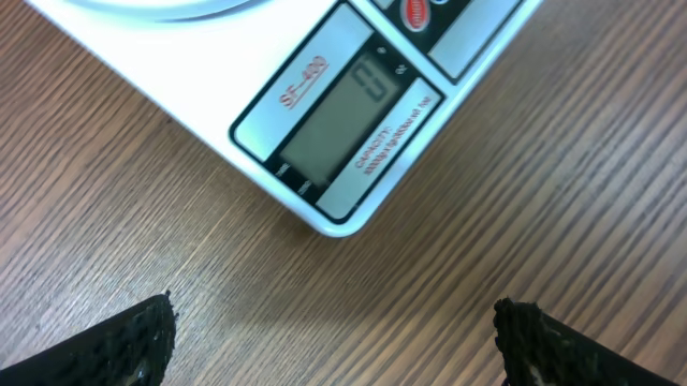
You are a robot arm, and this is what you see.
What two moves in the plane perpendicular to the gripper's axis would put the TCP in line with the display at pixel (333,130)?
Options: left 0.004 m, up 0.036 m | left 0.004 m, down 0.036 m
left 0.004 m, up 0.036 m
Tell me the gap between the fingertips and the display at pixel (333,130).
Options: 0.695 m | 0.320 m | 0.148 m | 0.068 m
0.068 m
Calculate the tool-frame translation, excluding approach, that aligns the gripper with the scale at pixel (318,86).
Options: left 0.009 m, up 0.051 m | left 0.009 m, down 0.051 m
left 0.009 m, up 0.051 m
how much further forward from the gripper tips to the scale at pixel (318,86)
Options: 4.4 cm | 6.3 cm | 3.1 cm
6.3 cm
